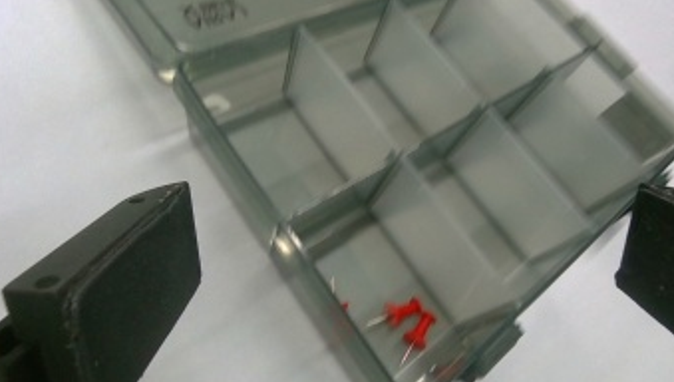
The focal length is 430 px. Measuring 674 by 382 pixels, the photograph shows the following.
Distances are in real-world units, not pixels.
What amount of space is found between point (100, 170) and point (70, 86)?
0.131ft

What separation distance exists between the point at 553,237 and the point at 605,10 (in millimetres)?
232

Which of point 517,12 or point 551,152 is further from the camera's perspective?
point 517,12

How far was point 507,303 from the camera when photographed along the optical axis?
137 mm

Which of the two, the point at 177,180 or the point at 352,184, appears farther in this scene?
the point at 177,180

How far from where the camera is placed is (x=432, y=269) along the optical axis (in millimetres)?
164

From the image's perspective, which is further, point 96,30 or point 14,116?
point 96,30

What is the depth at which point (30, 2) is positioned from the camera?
0.19m

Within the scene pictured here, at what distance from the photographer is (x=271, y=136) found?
18.9 cm

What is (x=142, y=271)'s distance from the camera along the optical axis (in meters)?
0.07

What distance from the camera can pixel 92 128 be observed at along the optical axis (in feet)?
0.56

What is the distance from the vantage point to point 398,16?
0.18 metres

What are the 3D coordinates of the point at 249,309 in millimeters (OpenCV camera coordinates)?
(-31, 42, 156)

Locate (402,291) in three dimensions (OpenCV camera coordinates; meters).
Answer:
(0.026, 0.040, 0.171)

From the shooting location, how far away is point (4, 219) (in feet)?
0.49

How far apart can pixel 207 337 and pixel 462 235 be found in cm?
9.2

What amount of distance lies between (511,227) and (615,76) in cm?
10.2
